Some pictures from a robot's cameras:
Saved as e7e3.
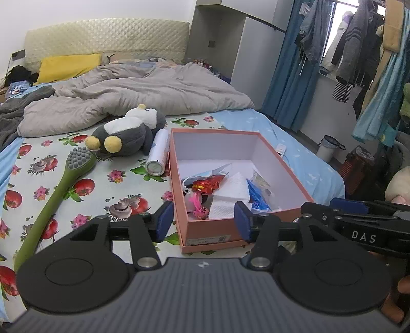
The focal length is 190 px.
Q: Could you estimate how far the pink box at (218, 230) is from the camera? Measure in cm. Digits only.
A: 34.8
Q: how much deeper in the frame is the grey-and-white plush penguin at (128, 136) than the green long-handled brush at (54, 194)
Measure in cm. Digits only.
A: 14.7
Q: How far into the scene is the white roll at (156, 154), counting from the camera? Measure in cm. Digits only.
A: 56.3
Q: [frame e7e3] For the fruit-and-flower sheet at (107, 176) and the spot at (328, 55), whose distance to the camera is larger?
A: spot at (328, 55)
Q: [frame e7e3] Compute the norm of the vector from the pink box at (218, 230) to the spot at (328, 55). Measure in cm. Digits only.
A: 183.1
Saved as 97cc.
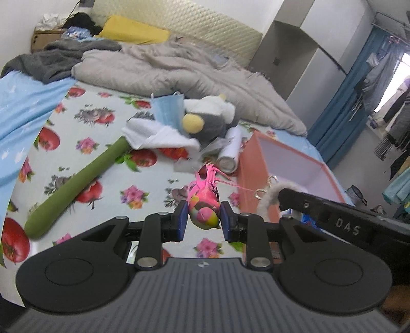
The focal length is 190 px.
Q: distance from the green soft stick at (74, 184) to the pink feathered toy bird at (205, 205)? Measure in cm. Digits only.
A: 27.8
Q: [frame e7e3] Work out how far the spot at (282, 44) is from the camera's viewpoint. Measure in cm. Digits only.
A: 205.1
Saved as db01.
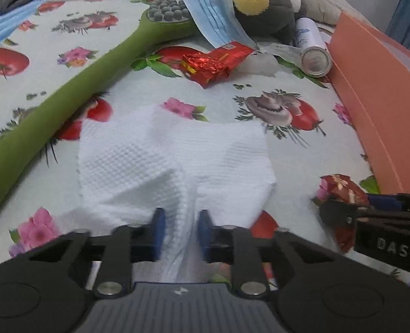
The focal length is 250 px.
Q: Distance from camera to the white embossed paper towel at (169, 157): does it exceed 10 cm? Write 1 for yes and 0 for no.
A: 1
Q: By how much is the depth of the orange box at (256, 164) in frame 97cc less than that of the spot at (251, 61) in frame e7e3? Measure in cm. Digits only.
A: 156.6
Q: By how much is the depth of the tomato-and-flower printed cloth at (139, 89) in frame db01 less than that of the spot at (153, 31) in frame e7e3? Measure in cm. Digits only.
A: 138.6
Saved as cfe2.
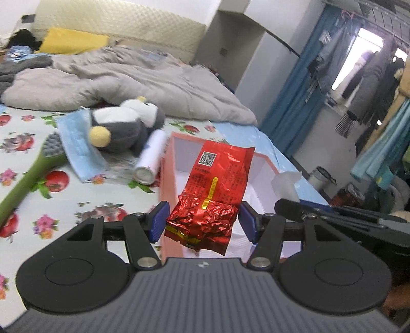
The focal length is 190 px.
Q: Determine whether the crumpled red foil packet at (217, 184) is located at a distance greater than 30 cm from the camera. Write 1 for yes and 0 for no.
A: 0
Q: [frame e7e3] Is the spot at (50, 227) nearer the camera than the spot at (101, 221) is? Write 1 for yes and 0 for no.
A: 0
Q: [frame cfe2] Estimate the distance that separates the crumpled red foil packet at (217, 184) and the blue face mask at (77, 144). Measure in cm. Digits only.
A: 41.4
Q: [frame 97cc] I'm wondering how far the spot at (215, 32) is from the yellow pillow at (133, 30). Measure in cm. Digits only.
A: 83.3
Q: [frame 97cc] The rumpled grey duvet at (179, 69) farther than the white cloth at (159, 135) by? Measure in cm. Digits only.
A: 31.4
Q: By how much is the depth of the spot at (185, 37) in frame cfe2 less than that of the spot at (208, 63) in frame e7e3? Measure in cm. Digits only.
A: 40.3
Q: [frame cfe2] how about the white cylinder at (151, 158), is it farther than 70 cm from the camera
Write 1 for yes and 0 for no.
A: 0
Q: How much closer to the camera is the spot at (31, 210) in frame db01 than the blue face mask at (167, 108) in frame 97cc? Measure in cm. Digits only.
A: 35.1
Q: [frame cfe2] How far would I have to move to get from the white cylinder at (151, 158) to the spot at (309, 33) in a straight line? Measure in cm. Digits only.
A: 253.9
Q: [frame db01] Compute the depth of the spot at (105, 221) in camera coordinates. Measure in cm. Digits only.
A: 14.6
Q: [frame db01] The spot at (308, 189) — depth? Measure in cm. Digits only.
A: 21.5
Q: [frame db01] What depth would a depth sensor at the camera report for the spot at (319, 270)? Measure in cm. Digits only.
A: 6.4
